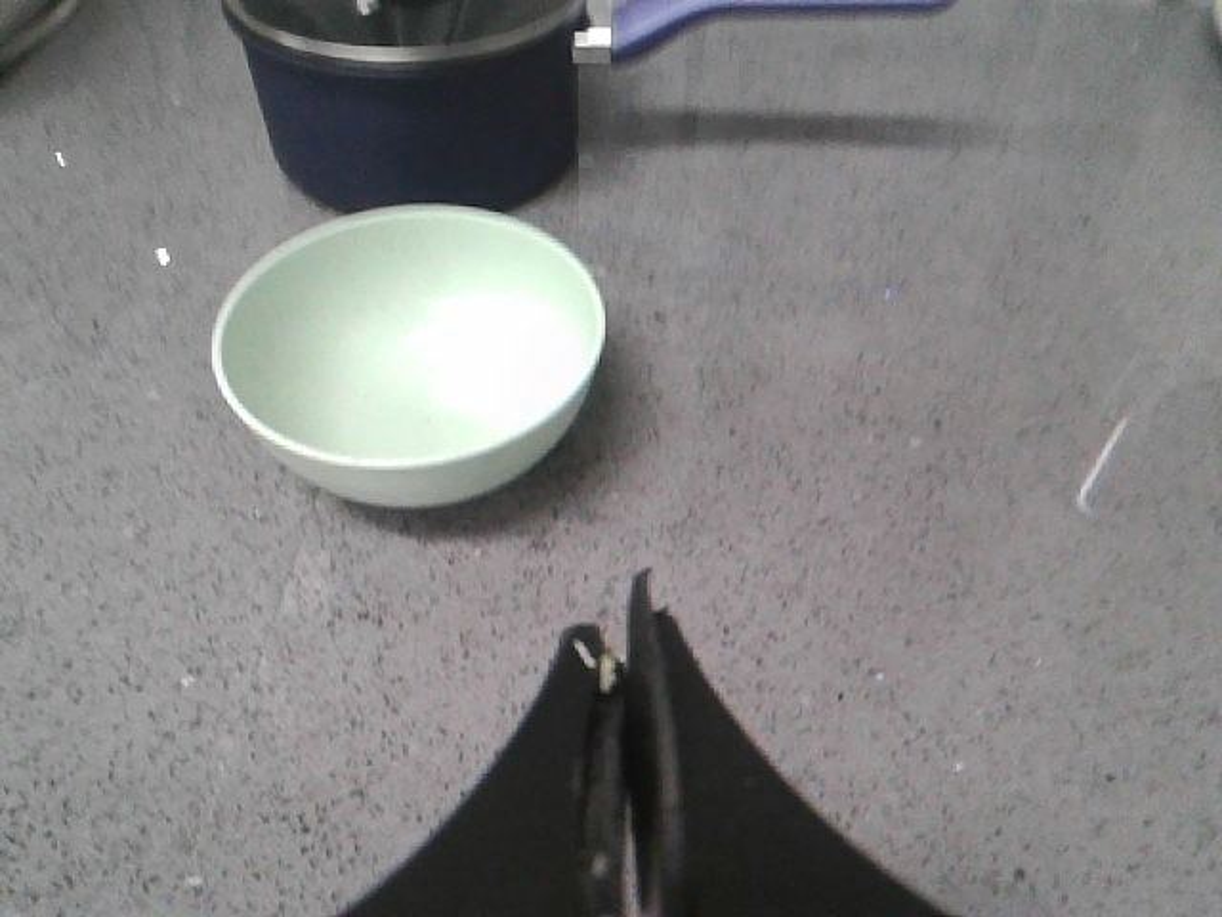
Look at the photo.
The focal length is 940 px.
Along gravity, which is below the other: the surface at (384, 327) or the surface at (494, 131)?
The surface at (384, 327)
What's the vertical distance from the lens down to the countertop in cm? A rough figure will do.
28 centimetres
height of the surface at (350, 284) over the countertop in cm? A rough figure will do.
3 centimetres
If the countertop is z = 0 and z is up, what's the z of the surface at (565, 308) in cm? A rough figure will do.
4 centimetres
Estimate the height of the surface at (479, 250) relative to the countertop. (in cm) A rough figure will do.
4 centimetres
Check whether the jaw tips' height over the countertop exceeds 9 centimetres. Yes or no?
Yes
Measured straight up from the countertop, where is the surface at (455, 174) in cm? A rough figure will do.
3 centimetres
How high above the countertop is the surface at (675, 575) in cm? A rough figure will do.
0 centimetres
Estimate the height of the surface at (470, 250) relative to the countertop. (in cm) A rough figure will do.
4 centimetres
